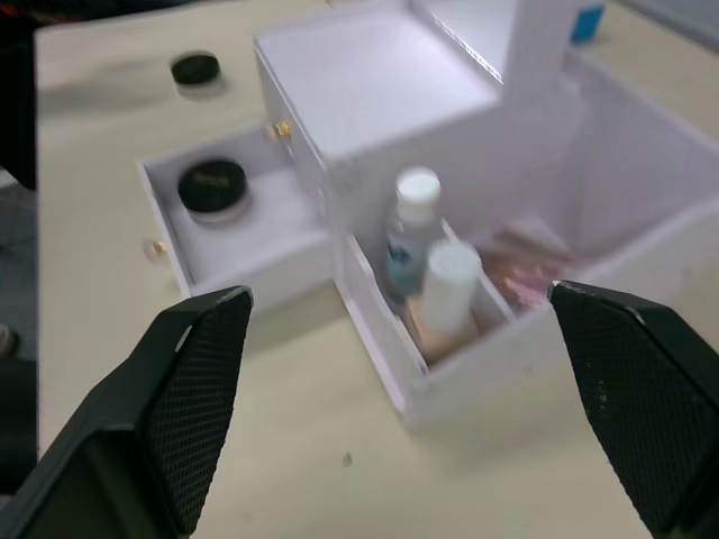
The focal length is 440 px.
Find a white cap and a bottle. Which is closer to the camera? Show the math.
White cap: at (453, 274), depth ≈ 19.1 cm
Bottle: at (416, 224), depth ≈ 23.0 cm
Depths: 19.1 < 23.0
Closer: white cap
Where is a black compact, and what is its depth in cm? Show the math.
Pixel: (214, 193)
Edges: (180, 198), (246, 185)
Size in pixels = √((246 - 180)² + (198 - 185)²) = 67 px
Physical size ≈ 4.9 cm
Depth = focal length · physical size / size in pixels = 440 · 4.9 / 67 = 32.2 cm
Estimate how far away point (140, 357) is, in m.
0.065
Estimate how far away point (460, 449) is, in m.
0.258
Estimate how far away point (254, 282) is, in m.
0.278
